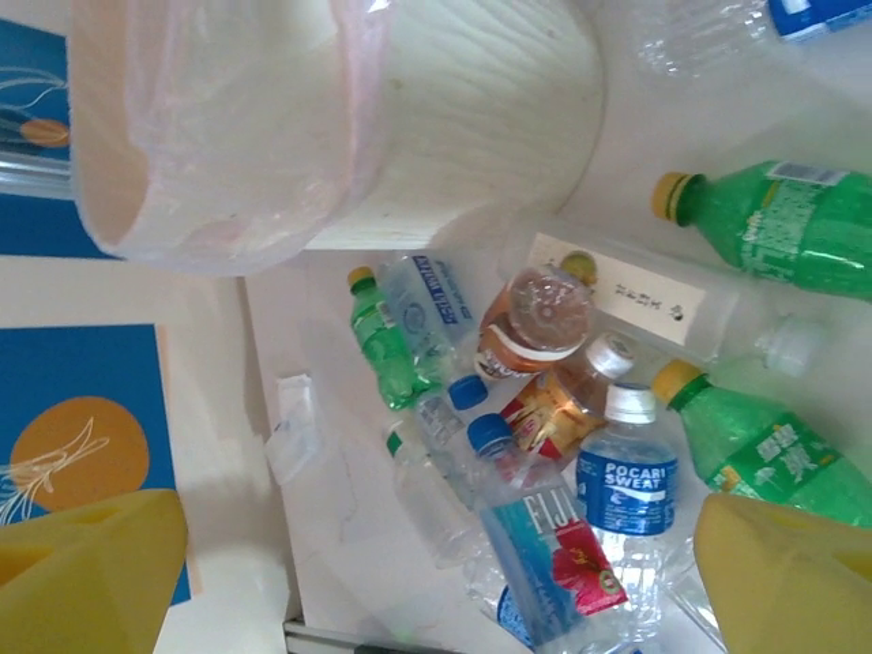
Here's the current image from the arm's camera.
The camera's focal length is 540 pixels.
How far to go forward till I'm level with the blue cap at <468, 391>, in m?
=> About 0.314m.
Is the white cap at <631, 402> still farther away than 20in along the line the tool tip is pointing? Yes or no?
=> No.
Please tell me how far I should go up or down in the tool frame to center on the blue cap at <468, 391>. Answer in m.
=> Down 0.182m.
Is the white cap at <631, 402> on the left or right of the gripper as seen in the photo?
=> Right.
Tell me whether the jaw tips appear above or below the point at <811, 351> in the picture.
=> Below.
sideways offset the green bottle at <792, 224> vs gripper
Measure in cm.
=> Right 17.0cm.
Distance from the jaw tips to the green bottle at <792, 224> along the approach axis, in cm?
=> About 18.3cm.
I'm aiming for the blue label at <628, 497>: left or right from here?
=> Right.
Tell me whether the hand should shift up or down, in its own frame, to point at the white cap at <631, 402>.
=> Down.
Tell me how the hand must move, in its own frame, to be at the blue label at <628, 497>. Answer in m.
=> Right 0.116m, down 0.166m, forward 0.175m.
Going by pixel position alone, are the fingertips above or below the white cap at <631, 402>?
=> Below.
